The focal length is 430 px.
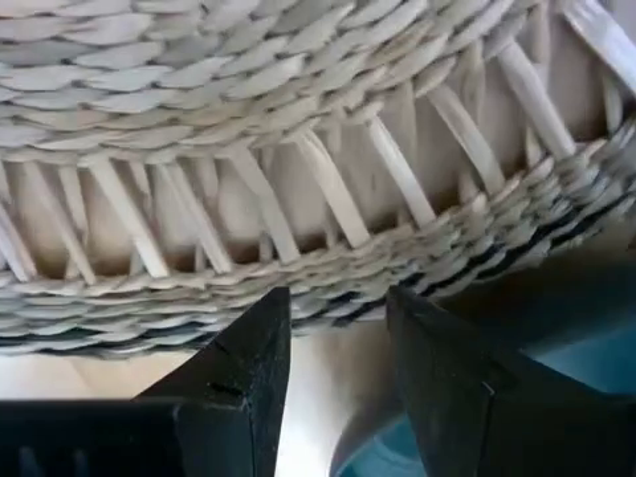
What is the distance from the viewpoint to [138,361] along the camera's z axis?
0.151m

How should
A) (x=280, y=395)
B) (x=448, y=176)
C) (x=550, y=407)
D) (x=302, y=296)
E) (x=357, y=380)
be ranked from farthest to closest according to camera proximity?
(x=357, y=380) → (x=302, y=296) → (x=448, y=176) → (x=280, y=395) → (x=550, y=407)

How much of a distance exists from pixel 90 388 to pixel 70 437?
151 millimetres

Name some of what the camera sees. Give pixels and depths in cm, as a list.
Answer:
- plate (627,346): 15.7 cm

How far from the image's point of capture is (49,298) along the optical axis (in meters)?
0.125

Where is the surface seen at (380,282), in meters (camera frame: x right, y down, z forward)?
(0.020, 0.014, 0.137)

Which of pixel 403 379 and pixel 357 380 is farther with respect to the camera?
pixel 357 380

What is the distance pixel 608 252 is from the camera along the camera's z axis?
5.52 inches

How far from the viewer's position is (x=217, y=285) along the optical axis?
0.125 meters

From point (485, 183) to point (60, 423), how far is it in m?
0.109

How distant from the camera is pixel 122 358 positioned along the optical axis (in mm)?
148

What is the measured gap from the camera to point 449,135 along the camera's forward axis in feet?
0.351

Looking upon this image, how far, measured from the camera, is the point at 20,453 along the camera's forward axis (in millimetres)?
35

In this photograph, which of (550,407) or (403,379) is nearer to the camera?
(550,407)

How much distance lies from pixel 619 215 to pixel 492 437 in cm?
9.5

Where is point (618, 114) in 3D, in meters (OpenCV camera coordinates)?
(0.073, -0.030, 0.106)

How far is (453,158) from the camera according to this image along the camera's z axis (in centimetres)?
11.2
